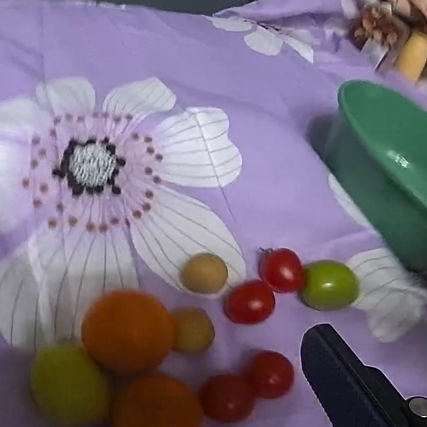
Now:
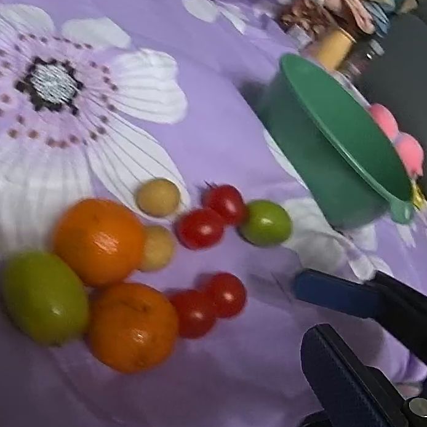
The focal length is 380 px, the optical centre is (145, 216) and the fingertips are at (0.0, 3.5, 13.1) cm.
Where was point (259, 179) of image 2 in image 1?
[322, 235]
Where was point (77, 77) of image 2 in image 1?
[118, 154]
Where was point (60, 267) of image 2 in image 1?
[83, 363]
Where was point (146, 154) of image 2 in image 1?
[197, 224]
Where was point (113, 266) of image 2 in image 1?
[136, 359]
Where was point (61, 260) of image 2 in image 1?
[86, 354]
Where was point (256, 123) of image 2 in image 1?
[321, 169]
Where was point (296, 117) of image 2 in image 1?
[361, 157]
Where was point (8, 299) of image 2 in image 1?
[34, 393]
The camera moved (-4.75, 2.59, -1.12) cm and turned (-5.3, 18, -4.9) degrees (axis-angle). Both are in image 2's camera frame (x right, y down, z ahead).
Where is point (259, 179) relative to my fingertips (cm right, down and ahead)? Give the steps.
Same point in image 1: (322, 235)
Lens distortion: too large to triangulate
Depth by eye ≈ 29.9 cm
Right of the camera ≈ 9.4 cm
Down from the camera ≈ -3.0 cm
From the fingertips = (right, down, depth) - fingertips = (9.4, -3.0, 29.9) - (0.0, 3.5, 13.1) = (9.4, -6.5, 16.8) cm
Between the fingers? no
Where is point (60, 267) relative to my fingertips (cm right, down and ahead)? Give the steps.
Same point in image 1: (83, 363)
Lens distortion: large, but it has little effect on this depth
Corrected for the turn = (83, 363) rotated by (5.3, -18, 4.9) degrees = (-59, 326)
Shift in x = -59 - 60 = -119 px
Pixels from centre = -59 - 145 = -204 px
Depth = (focal length × move right - pixels from centre × move ahead) / shift = (380 × (-4.75) - (-204) × (-1.12)) / (-119) = (-1805 - 228.48) / (-119) = -2033.48 / (-119) = 17.1 cm
Right of the camera = (x - centre x) × depth / focal length = (60 - 145) × 17.1 / 380 = -3.8 cm
Down from the camera = (y - centre y) × depth / focal length = (267 - 216) × 17.1 / 380 = 2.3 cm
From the fingertips = (right, down, depth) - fingertips = (-3.8, 2.3, 17.1) - (0.0, 3.5, 13.1) = (-3.8, -1.2, 4.0) cm
Between the fingers? no
